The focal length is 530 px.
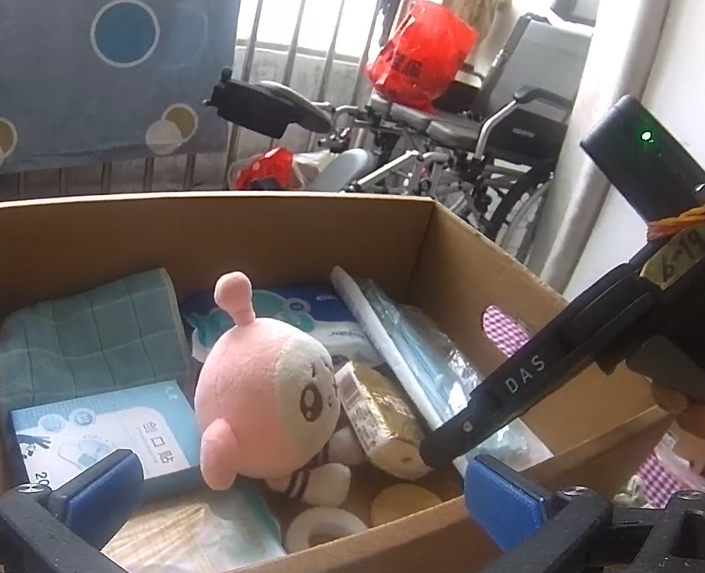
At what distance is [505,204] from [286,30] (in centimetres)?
95.7

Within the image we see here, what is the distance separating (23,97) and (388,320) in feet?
4.829

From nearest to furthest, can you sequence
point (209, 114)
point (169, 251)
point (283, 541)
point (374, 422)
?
1. point (283, 541)
2. point (374, 422)
3. point (169, 251)
4. point (209, 114)

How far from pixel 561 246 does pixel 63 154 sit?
145.1cm

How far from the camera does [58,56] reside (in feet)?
4.249

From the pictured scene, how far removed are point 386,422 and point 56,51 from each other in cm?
153.6

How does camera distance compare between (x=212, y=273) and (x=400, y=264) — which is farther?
(x=400, y=264)

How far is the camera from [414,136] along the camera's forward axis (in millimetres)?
1594

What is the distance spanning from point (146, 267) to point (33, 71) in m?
1.366

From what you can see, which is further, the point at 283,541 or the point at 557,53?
the point at 557,53

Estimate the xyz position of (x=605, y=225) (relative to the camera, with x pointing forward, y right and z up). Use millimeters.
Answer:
(1077, 559, 144)

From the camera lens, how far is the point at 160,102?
1.542 m

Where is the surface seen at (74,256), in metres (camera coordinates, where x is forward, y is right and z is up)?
(0.327, -0.188, 0.023)

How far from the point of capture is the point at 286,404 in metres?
0.264

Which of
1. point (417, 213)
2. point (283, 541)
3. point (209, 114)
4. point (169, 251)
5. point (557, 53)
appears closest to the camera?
point (283, 541)

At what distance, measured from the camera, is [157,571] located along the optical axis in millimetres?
208

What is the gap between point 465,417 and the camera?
0.226 m

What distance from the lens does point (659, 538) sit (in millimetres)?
73

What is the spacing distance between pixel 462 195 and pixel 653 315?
1152 mm

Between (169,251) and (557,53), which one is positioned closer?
(169,251)

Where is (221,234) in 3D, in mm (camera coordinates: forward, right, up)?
(381, -96, 39)

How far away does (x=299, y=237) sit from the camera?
1.374 ft

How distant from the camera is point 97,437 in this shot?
0.256m
